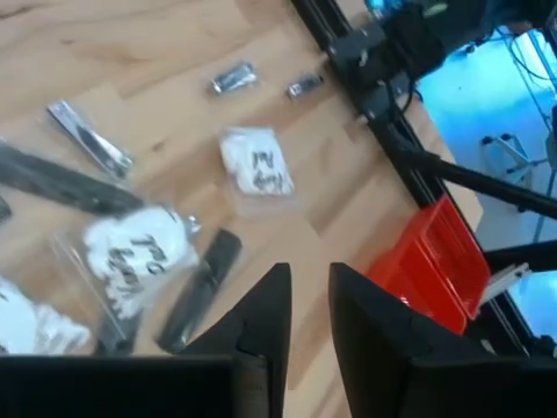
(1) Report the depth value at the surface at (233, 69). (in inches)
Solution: Around 17.7 in
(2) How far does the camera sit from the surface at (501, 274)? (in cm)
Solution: Around 56.8 cm
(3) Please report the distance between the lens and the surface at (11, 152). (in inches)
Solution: Around 11.4 in
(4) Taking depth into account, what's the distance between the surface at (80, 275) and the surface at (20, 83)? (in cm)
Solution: Around 16.5 cm
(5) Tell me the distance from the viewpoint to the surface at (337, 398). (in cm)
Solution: Around 41.5 cm
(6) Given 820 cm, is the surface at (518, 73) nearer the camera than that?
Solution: Yes
